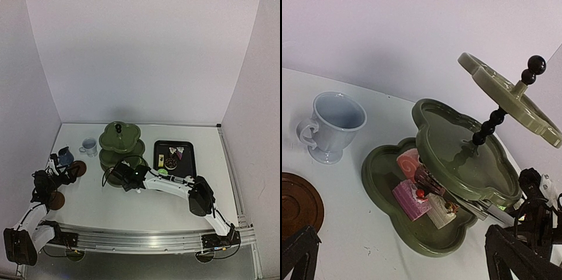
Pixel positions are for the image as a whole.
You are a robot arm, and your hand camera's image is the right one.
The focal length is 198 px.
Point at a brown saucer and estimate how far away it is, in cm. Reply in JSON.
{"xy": [283, 205], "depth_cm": 22.3}
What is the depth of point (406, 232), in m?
0.293
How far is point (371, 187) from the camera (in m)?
0.322
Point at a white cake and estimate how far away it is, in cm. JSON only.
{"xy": [440, 212], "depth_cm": 33.2}
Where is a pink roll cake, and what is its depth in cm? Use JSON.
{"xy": [410, 163], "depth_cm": 35.0}
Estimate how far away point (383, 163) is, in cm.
38.5
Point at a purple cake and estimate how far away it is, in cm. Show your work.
Location: (411, 199)
Endpoints: (398, 184), (422, 214)
Apparent size = sqrt((422 - 398)^2 + (214 - 184)^2) = 38 px
True size: about 6.5 cm
Distance from the camera = focal length * true size / apparent size = 198 * 6.5 / 38 = 33.9 cm
